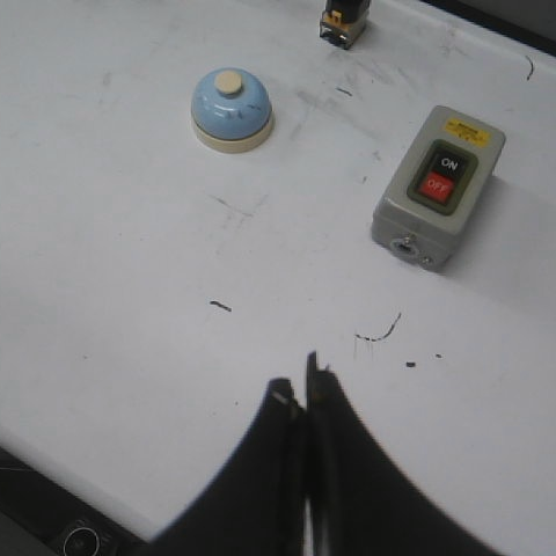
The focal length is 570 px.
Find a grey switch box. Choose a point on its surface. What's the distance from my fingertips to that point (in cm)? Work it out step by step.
Where the fingertips would meet: pixel (308, 421), depth: about 11.7 cm
Grey switch box: pixel (428, 203), depth: about 36.0 cm
Ahead = object depth - fingertip depth = 36.0 - 11.7 = 24.3 cm
Right of the fingertips: about 8.1 cm
Down from the fingertips: about -7.1 cm
Total distance = sqrt(ahead^2 + right^2 + down^2) = sqrt(24.3^2 + 8.1^2 + (-7.1)^2) = 26.6 cm
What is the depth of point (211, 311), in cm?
37.7
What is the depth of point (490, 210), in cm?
42.5
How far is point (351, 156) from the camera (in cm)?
44.0
